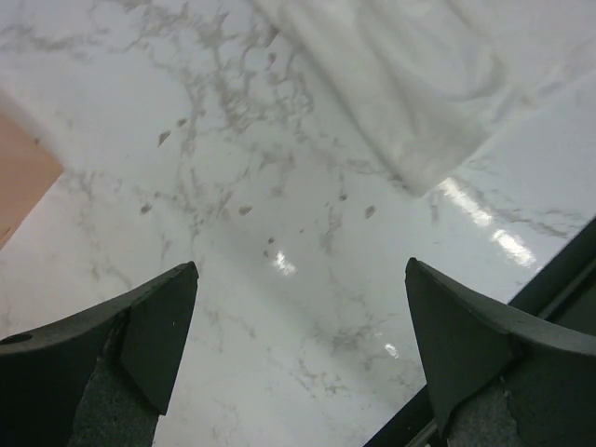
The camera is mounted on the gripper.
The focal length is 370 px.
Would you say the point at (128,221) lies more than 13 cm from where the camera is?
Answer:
Yes
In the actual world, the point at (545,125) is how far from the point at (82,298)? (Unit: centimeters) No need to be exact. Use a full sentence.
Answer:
The point at (545,125) and the point at (82,298) are 42 cm apart.
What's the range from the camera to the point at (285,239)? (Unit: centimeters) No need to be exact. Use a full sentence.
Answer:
The z-distance from the camera to the point at (285,239) is 31 cm.
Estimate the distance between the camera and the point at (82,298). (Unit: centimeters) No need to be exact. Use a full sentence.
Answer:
The estimated depth of the point at (82,298) from the camera is 32 cm.
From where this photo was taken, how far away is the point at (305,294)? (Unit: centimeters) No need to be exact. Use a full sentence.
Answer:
From where the picture was taken, the point at (305,294) is about 31 cm away.
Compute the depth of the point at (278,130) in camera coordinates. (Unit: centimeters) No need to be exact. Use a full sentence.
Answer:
The camera is separated from the point at (278,130) by 30 cm.
